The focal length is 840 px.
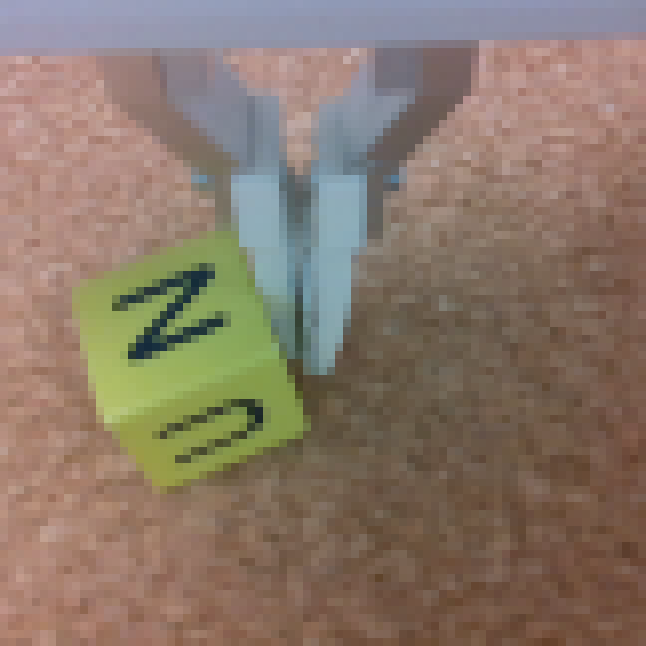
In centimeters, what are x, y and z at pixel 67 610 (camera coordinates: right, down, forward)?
(-5.0, 5.6, 16.6)

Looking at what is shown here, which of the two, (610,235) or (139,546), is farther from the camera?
(610,235)

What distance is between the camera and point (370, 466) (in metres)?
0.172

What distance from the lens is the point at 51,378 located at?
19.5 cm

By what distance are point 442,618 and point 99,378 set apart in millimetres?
76

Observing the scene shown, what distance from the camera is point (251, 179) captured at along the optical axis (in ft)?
0.648

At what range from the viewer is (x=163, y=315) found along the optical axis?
153mm

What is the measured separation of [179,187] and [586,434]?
11.9 cm

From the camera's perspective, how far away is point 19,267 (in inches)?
8.41

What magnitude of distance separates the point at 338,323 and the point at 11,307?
0.084m

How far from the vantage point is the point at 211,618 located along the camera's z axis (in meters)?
0.161

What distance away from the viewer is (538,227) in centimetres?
19.7

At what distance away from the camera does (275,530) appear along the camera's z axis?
0.552 ft

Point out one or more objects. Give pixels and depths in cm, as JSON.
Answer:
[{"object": "small yellow-green cube", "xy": [195, 370], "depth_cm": 14.7}]

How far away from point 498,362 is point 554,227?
0.127 feet

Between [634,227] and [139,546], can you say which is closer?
[139,546]

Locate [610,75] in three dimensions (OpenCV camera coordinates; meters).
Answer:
(0.074, -0.064, 0.218)

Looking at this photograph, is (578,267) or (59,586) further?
(578,267)
